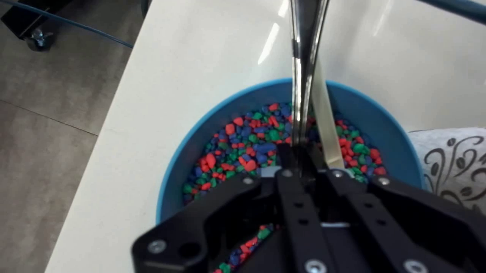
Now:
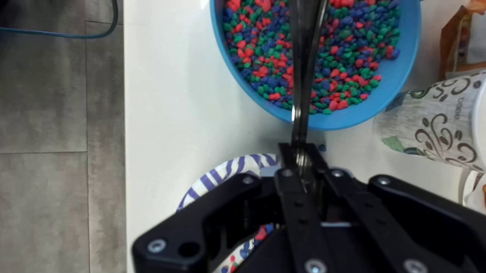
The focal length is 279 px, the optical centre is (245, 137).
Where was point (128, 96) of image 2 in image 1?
[77, 199]
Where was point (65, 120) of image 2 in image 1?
[97, 102]
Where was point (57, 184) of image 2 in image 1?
[66, 157]
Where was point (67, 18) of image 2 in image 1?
[136, 13]
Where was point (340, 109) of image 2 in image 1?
out of view
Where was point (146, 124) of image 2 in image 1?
[84, 232]
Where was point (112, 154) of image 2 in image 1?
hidden
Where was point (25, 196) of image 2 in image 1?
[35, 157]
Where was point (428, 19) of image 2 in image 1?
hidden
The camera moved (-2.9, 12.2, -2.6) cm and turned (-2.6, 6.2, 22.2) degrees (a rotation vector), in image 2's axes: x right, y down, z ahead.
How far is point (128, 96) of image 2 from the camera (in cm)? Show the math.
Same point in image 1: (77, 199)
Lens distortion: small
Corrected for the turn = (77, 199) rotated by (2.6, -6.2, -22.2) degrees = (73, 258)
Parallax in y = 258 - 96 = 162 px
Pixels from centre = 258 - 137 = 121 px
Depth = (focal length * move down - pixels from centre * move ahead) / parallax = (279 * 12.2 - 121 * (-2.6)) / 162 = (3403.8 - (-314.6)) / 162 = 3718.4 / 162 = 23.0 cm
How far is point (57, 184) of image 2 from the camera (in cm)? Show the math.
Same point in image 1: (66, 157)
Lens distortion: small
Corrected for the turn = (66, 157) rotated by (2.6, -6.2, -22.2) degrees = (43, 222)
Parallax in y = 222 - 184 = 38 px
Pixels from centre = 222 - 137 = 85 px
Depth = (focal length * move down - pixels from centre * move ahead) / parallax = (279 * 12.2 - 85 * (-2.6)) / 38 = (3403.8 - (-221)) / 38 = 3624.8 / 38 = 95.4 cm
